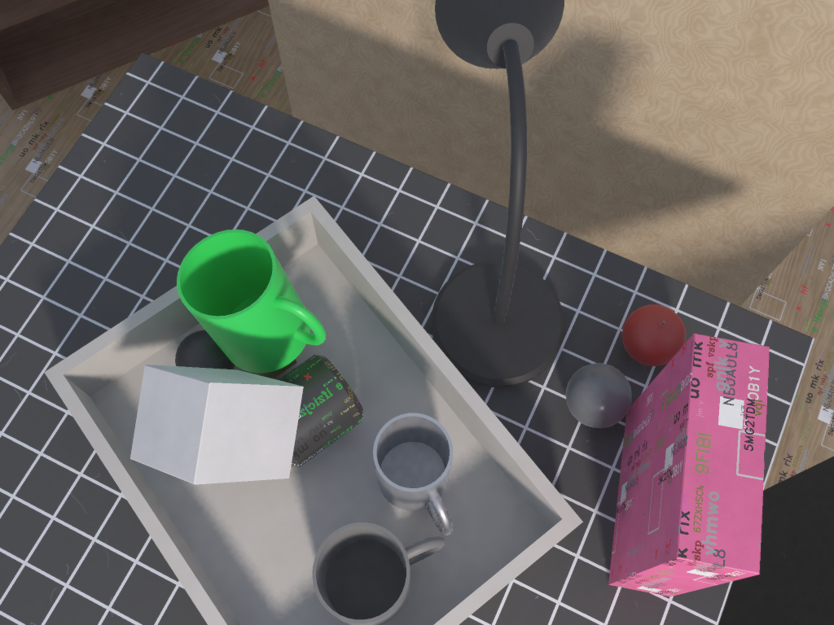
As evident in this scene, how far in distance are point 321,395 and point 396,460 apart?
10.8 centimetres

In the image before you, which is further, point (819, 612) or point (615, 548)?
point (819, 612)

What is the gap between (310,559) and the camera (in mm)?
817

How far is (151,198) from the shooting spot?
957 mm

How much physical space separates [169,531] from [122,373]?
0.607ft

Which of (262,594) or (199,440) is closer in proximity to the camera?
(199,440)

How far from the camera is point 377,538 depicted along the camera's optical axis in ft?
2.615

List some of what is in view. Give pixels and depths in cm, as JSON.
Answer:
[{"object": "mug", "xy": [414, 465], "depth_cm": 84.6}]

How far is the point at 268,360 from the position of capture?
0.802 metres

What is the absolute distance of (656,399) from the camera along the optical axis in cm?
75.5

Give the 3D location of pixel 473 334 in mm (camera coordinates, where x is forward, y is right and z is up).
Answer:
(884, 56, -22)

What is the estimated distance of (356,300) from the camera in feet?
2.994

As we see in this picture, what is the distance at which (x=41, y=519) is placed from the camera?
2.729ft

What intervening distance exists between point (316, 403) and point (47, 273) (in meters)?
0.345

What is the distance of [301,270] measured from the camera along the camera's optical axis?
0.925 metres

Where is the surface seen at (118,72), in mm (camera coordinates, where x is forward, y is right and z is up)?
(1921, -647, 522)

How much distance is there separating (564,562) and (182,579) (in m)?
0.342

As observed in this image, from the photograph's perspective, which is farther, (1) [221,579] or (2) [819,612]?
(2) [819,612]
